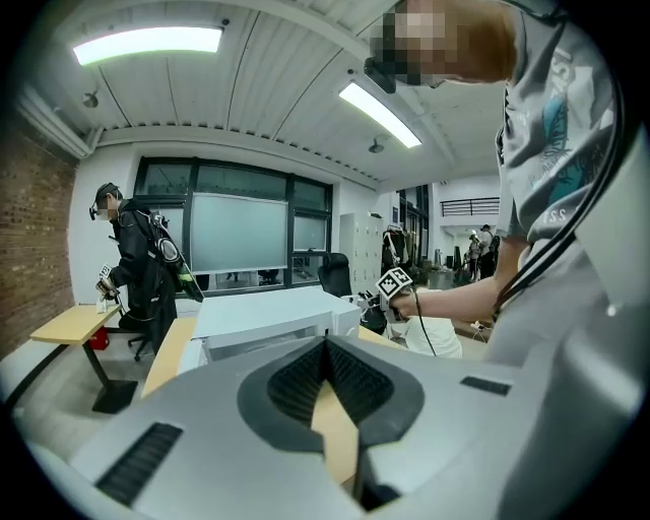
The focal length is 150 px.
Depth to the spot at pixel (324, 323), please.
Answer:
0.429 meters
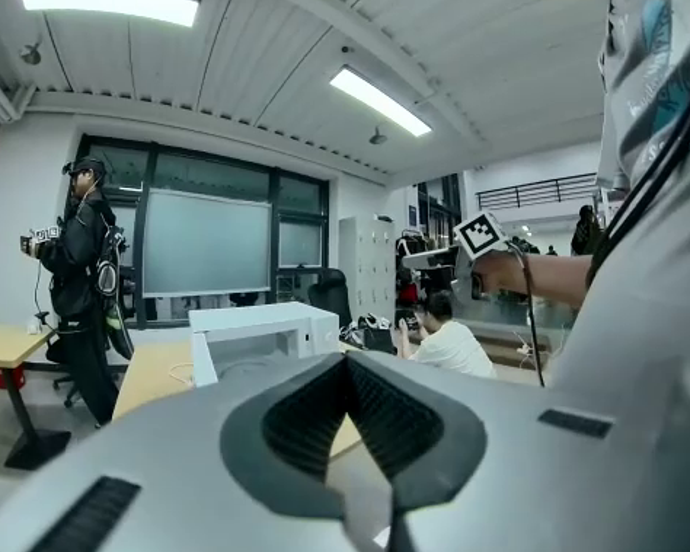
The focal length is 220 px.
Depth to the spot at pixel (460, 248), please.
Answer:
0.347 meters
